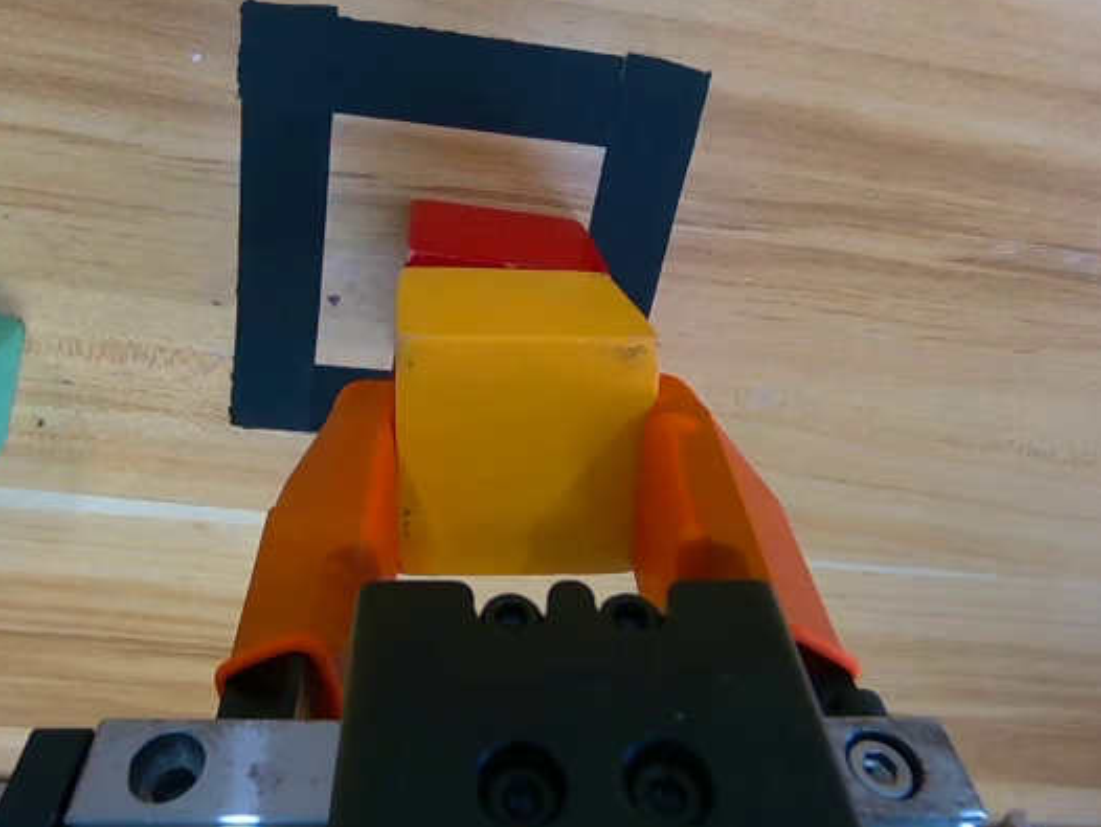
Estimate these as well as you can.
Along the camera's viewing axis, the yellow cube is 12 centimetres out.
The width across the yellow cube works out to 4 centimetres.
